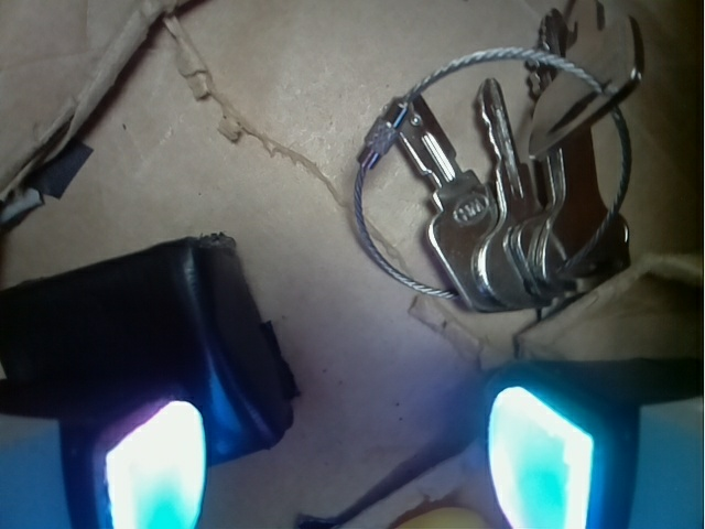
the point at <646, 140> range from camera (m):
0.079
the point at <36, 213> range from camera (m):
0.077
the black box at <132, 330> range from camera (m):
0.059
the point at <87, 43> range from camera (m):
0.075
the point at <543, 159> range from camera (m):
0.077
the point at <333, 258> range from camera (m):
0.082
